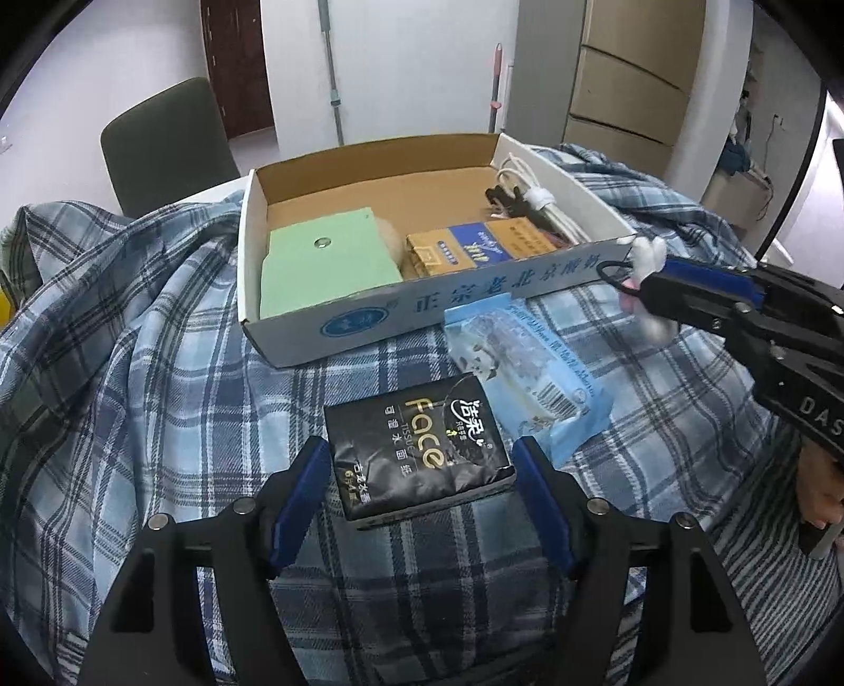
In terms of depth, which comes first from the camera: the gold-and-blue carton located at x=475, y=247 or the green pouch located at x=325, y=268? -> the green pouch
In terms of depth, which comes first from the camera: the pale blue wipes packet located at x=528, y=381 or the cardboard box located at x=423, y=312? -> the pale blue wipes packet
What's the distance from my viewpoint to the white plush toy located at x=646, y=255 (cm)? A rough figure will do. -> 12 centimeters
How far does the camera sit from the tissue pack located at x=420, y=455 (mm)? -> 111 millimeters
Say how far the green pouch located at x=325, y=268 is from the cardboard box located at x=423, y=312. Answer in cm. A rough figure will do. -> 6 centimeters
